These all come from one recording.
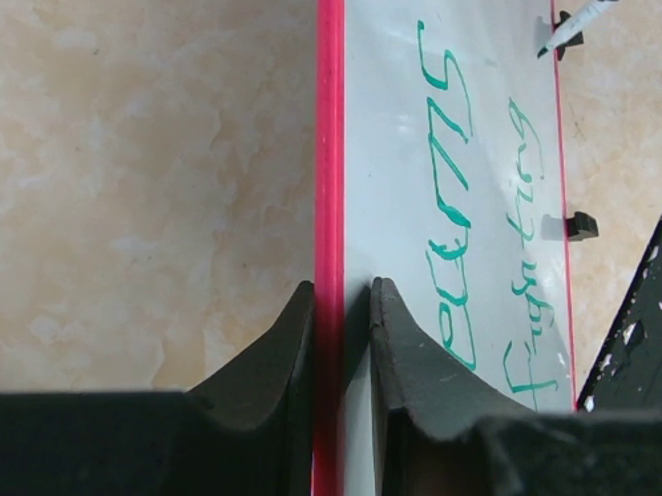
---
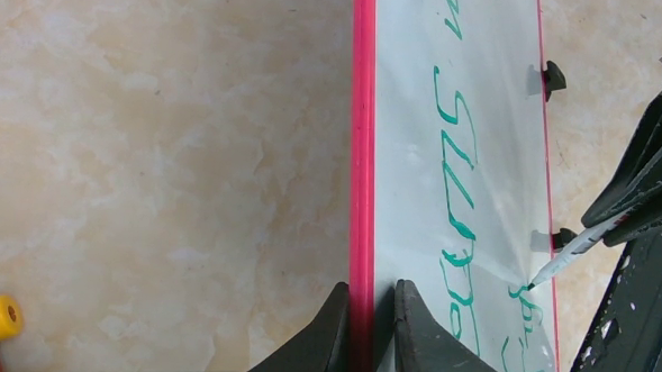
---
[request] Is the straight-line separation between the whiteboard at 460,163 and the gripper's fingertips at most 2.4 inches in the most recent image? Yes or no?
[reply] No.
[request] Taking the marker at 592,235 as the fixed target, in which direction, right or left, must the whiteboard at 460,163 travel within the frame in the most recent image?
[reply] Right.
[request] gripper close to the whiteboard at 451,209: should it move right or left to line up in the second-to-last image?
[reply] Right.
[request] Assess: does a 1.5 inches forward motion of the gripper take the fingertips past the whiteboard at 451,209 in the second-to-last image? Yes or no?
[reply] No.
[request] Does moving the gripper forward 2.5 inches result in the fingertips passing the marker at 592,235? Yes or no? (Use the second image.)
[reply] No.
